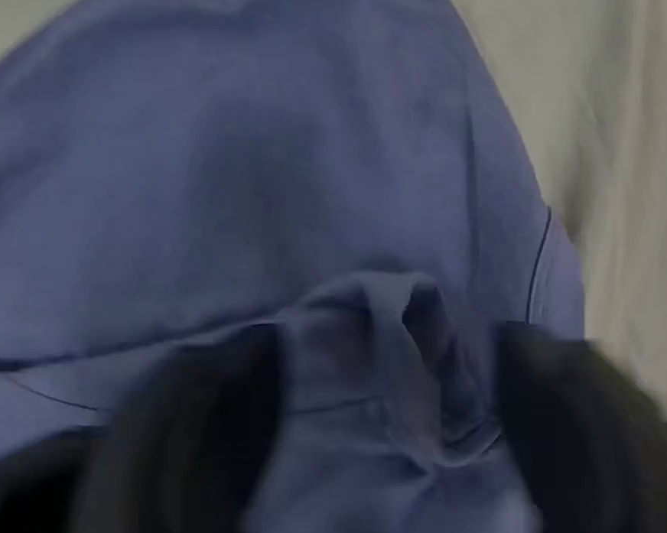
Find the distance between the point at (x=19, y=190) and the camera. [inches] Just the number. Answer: 7.3
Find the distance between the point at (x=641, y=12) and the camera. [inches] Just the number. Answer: 6.1
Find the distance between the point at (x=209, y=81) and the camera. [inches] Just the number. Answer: 8.6
